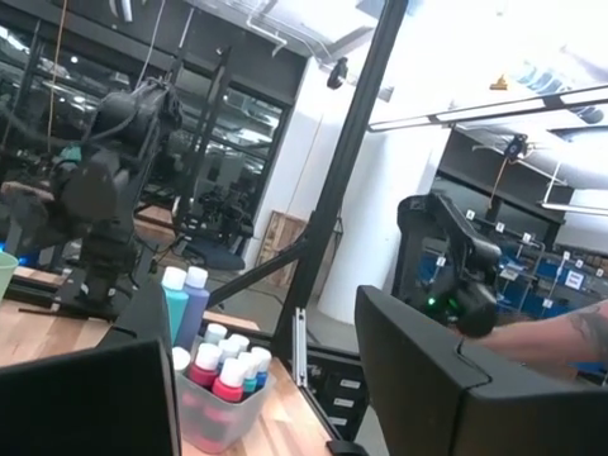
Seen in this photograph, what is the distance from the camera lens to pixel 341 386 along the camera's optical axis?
832 millimetres

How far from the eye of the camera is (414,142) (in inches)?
155.09

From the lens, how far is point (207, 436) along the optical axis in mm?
450

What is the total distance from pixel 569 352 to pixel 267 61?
12.600 feet

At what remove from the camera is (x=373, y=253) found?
3976 millimetres

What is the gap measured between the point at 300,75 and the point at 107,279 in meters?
3.66

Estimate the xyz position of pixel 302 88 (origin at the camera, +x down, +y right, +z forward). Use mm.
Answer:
(-1325, -26, 3899)

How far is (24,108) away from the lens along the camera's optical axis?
11.189ft

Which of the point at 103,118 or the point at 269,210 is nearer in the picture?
the point at 103,118

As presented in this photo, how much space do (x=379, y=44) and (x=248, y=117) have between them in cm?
331.0

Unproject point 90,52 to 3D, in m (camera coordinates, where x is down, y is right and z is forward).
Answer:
(-1.576, -1.918, 3.547)

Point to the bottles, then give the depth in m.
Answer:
(228, 390), 0.452 m

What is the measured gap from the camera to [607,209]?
4333 mm

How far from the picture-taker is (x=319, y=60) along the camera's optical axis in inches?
153.63

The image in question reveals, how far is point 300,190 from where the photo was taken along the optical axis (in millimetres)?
4140

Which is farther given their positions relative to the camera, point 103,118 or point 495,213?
point 495,213

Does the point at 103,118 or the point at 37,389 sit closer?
the point at 37,389

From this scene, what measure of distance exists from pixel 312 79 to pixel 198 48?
43.27 inches
